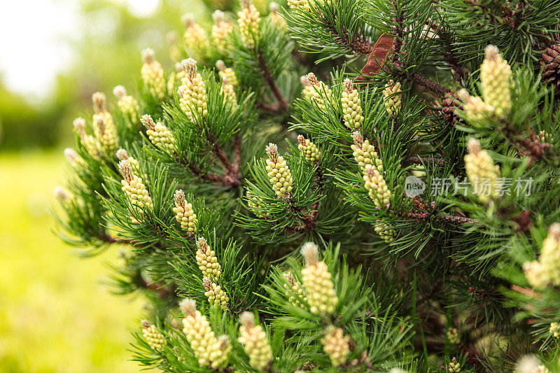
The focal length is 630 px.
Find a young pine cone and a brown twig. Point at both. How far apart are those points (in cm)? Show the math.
Young pine cone: at (318, 282), depth ≈ 32.3 cm
Brown twig: at (271, 82), depth ≈ 51.0 cm
Gap in the image plane ≈ 13.7 cm
Depth gap = 51.0 − 32.3 = 18.7 cm
Total distance = √(gap in the image plane² + depth gap²) = √(13.7² + 18.7²) = 23.2 cm
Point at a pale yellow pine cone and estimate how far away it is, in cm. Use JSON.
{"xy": [496, 82], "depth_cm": 31.5}
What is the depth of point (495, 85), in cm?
31.6
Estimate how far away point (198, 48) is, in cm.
54.4
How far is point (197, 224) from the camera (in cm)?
40.3
